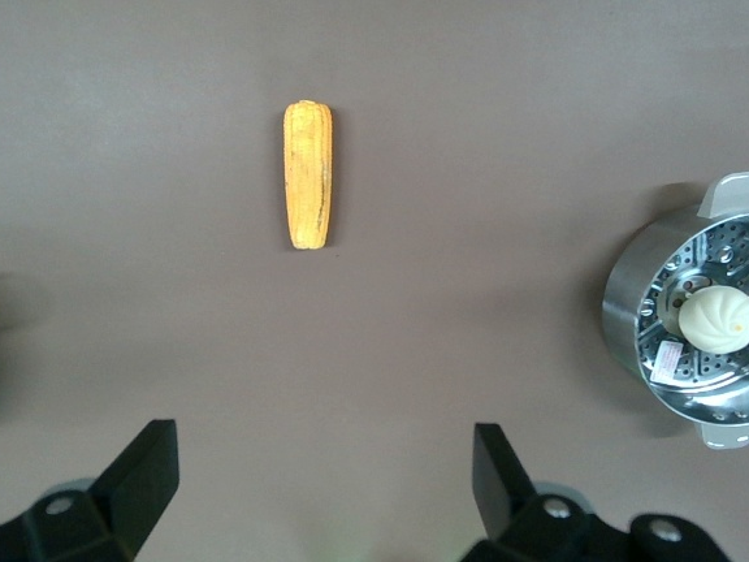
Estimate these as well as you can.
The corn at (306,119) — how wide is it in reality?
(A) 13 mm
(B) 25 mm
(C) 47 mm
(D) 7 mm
C
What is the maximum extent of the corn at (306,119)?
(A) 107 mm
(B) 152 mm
B
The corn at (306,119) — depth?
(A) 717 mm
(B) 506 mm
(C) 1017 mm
B
